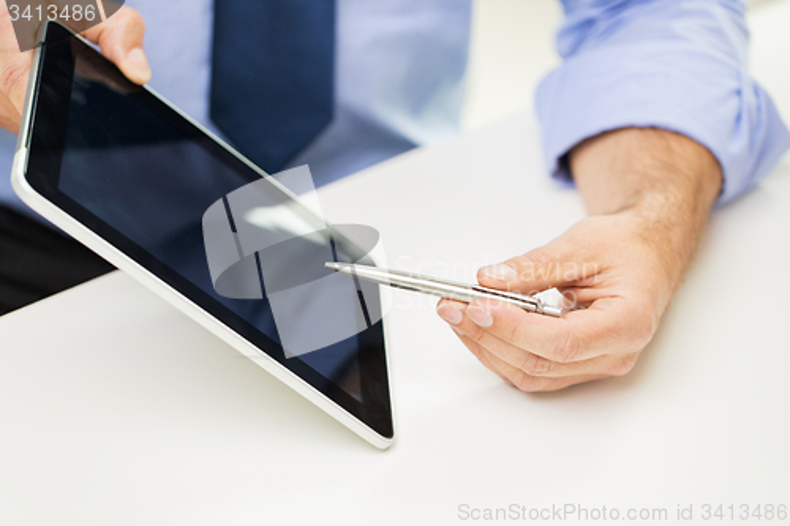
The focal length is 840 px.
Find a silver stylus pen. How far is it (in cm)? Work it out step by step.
Position in the image: (443, 288)
Endpoints: (326, 266), (560, 310)
Apparent size = √((560 - 326)² + (310 - 266)²) = 238 px
Real size ≈ 13.0 cm
Distance from the camera = focal length · real size / apparent size = 840 · 13.0 / 238 = 45.9 cm
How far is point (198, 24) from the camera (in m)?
0.66
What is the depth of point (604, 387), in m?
0.50
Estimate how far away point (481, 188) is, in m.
0.68
